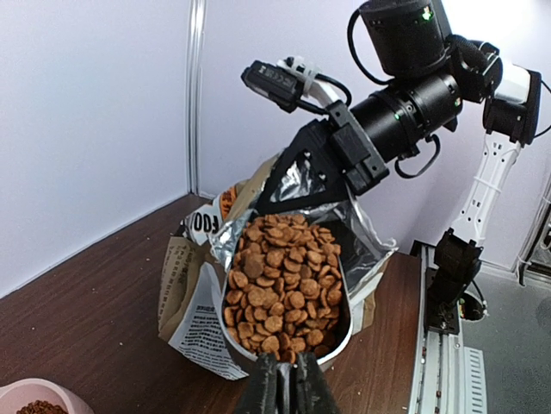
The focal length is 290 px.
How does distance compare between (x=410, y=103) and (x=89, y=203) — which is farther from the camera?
(x=89, y=203)

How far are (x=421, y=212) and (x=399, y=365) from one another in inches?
16.37

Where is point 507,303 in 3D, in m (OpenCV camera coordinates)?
(0.503, 0.195, 0.495)

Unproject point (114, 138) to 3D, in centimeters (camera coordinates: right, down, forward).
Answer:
(-41.1, -18.9, 61.1)

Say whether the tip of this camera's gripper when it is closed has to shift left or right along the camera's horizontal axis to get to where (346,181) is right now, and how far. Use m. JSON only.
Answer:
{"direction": "right", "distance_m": 0.046}

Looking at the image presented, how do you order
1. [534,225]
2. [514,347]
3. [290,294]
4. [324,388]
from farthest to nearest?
[534,225] → [514,347] → [290,294] → [324,388]

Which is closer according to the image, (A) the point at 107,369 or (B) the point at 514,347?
(A) the point at 107,369

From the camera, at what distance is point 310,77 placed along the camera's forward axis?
0.213 metres

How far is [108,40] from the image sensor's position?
50.1 cm

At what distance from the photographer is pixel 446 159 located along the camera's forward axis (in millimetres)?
603

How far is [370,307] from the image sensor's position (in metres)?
0.286

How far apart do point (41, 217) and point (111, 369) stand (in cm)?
37.4

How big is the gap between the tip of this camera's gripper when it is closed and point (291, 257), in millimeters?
50

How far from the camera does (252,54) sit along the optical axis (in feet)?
2.308

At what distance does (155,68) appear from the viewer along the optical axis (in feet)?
2.163

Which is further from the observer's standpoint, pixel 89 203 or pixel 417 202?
pixel 417 202

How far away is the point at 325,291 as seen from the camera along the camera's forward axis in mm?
120

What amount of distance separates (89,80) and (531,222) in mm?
1112

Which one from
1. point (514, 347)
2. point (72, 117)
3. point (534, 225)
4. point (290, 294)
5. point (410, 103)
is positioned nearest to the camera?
point (290, 294)

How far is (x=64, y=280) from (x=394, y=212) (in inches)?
30.66

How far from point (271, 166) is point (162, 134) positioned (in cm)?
65.2

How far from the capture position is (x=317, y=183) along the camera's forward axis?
24.1cm

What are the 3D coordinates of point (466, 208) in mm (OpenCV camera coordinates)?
(313, -13, 429)

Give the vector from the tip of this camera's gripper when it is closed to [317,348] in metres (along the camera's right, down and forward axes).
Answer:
(0.012, -0.001, 0.012)

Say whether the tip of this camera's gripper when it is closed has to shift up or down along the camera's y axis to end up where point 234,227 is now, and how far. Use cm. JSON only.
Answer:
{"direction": "up", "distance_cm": 4.4}

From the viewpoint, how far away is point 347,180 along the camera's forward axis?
205 mm
